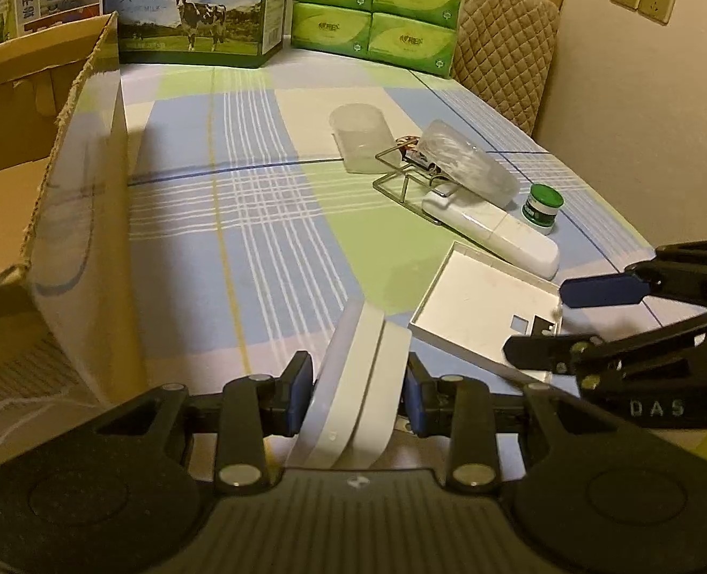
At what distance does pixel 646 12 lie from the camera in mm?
533

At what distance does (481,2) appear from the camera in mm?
634

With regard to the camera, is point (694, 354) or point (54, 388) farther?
point (694, 354)

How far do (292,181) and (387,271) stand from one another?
11.7cm

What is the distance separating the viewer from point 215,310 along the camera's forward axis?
0.217 m

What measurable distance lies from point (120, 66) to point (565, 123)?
992 millimetres

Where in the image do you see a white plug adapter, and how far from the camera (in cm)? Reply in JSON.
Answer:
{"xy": [354, 389], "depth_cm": 11.6}

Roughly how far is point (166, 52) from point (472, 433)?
0.614 meters

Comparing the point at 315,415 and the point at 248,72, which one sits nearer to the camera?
the point at 315,415

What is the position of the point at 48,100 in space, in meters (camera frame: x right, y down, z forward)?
(-0.281, -0.165, 0.256)

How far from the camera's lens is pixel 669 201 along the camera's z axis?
0.647 m

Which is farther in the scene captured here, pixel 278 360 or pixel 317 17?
pixel 317 17

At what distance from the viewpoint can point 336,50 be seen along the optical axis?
56.0 centimetres

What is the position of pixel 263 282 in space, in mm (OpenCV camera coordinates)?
(-54, -3, 237)

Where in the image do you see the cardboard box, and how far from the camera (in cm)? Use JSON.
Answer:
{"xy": [89, 223], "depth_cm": 12.2}

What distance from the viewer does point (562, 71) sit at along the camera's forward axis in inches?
32.11

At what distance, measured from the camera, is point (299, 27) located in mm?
543

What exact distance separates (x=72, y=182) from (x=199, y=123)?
30.4 centimetres

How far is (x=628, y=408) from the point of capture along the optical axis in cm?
11.1
